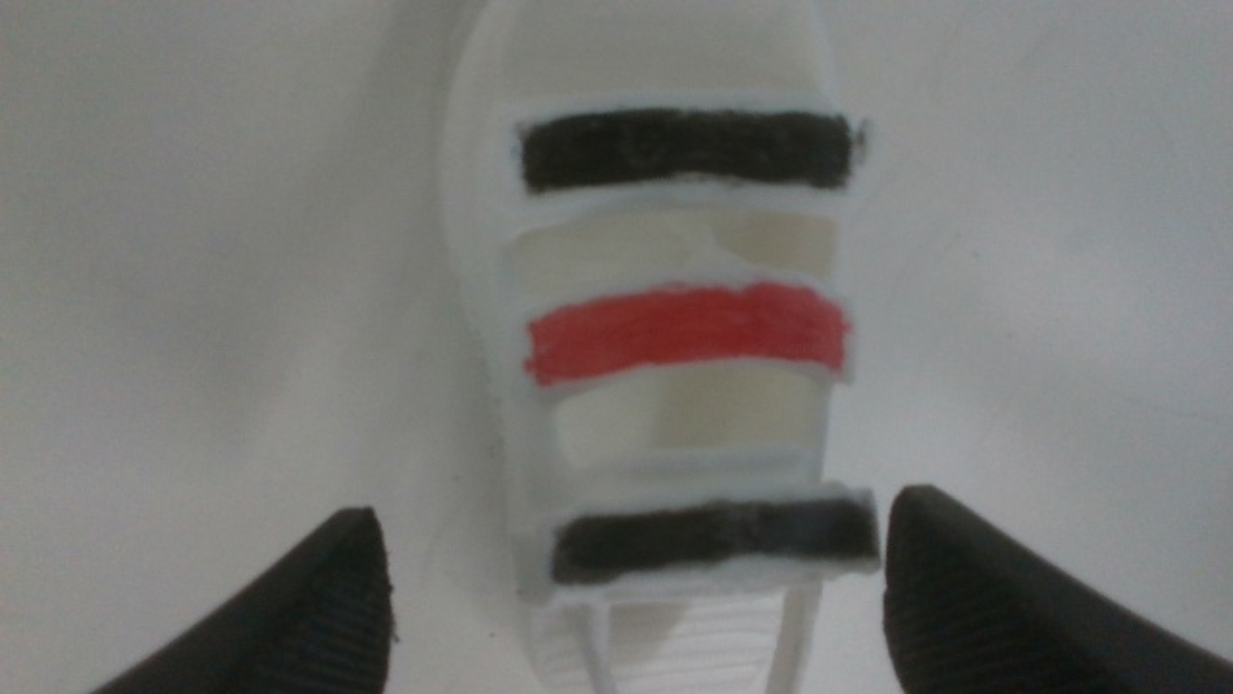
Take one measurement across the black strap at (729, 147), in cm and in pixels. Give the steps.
True size: about 4.2 cm
Edges: (520, 152), (857, 145)
Size in pixels = sqrt((857 - 520)^2 + (152 - 145)^2) = 337 px
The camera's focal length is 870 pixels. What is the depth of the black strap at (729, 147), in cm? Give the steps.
Distance = focal length * true size / size in pixels = 870 * 4.2 / 337 = 10.8 cm
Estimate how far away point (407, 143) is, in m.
0.126
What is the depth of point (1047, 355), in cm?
14.8
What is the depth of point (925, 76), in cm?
13.0
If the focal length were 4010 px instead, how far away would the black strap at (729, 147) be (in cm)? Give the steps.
Distance = focal length * true size / size in pixels = 4010 * 4.2 / 337 = 50.0 cm
